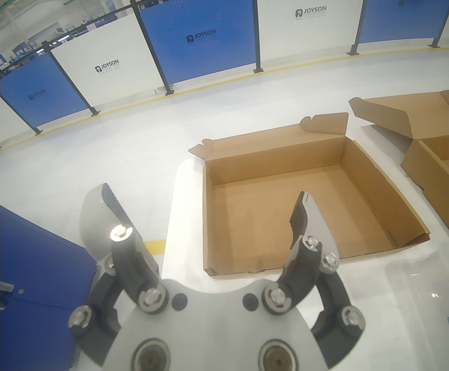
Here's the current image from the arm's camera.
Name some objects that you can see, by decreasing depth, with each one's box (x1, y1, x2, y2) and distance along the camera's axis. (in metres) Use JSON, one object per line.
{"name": "white partition panel", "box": [53, 14, 163, 106], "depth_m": 2.515}
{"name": "blue partition panel", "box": [141, 0, 256, 84], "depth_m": 2.341}
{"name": "white partition panel", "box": [258, 0, 362, 60], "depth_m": 2.260}
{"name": "open cardboard box", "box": [189, 113, 429, 275], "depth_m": 0.397}

